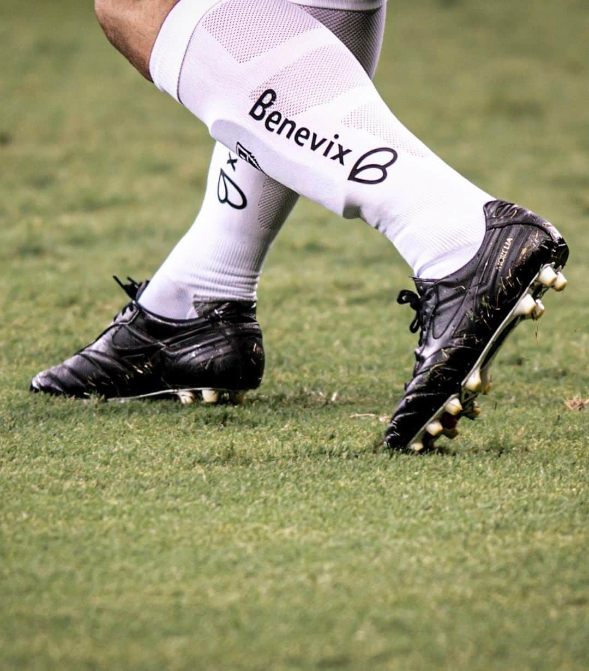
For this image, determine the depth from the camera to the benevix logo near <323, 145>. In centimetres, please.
172.9
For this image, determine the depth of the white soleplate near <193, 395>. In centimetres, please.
199.5
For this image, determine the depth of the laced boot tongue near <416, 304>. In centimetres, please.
177.2
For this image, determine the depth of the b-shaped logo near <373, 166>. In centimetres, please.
172.1
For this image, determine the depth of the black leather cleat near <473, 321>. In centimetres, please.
170.1
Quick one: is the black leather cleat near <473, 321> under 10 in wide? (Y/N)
Y
